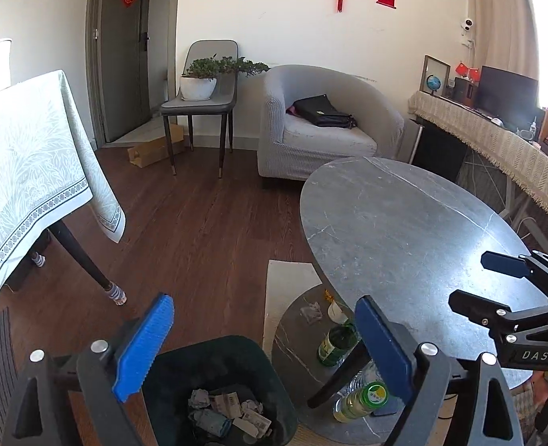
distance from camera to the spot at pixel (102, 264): 804 millimeters
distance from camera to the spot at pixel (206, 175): 1422 millimeters
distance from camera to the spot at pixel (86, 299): 664 millimeters
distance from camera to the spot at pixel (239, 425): 420 millimeters
